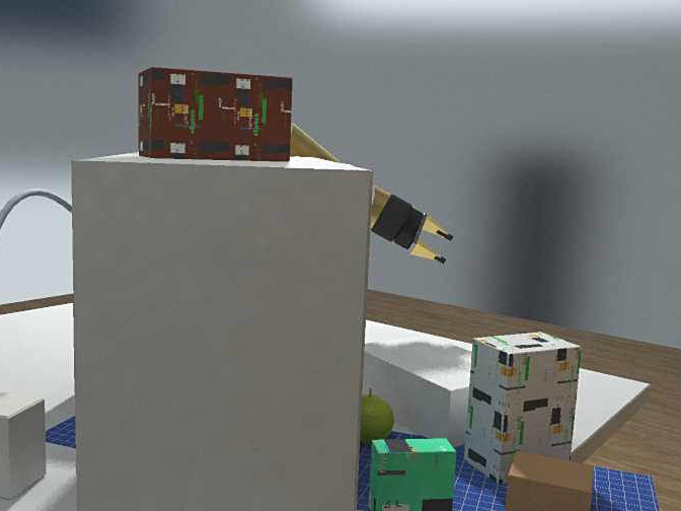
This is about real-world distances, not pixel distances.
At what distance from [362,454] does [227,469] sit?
0.997 ft

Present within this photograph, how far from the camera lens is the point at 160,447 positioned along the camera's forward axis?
536 mm

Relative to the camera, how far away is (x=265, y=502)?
555 millimetres

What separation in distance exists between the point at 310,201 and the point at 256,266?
0.062m

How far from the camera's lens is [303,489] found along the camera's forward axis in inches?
21.98

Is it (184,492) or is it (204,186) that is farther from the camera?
(184,492)

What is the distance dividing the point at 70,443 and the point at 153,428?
33.7 centimetres

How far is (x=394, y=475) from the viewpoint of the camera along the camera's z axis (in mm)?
639

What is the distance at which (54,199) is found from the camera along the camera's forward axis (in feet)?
2.652

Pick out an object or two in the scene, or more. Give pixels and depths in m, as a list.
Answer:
- box (520,400): 0.759 m

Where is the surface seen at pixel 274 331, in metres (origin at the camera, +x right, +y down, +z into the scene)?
(-0.050, 0.057, 0.534)

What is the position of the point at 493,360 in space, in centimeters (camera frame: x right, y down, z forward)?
(16.3, 11.2, 76.7)

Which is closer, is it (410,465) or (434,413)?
(410,465)

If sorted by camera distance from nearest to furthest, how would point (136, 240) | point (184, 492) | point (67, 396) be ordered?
point (136, 240), point (184, 492), point (67, 396)

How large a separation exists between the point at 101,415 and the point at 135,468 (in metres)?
0.050

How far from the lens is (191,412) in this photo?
535mm

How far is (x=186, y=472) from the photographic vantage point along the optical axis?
1.779 feet

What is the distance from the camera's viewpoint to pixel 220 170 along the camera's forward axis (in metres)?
0.510
